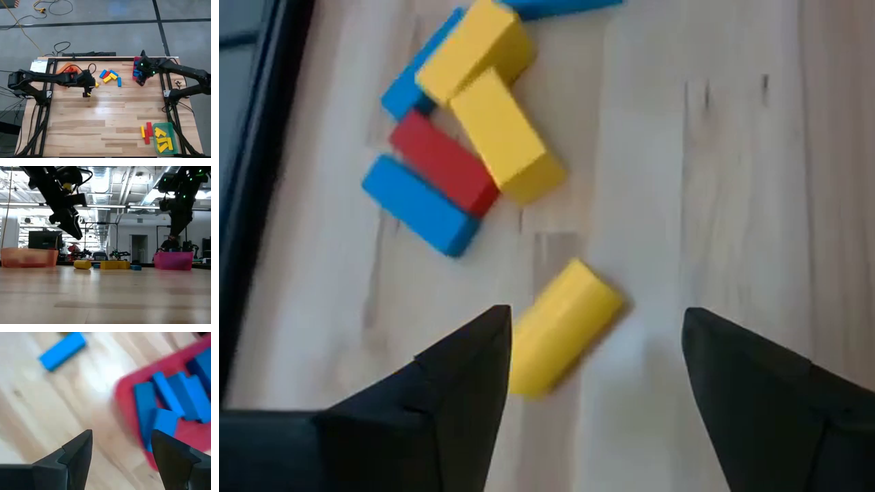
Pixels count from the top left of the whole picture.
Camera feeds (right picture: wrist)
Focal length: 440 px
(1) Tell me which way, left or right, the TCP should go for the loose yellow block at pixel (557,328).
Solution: left
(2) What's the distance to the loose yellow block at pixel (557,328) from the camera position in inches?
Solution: roughly 7.5 in
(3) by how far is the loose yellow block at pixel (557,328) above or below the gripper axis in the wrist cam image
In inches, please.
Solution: down by 1.6 in
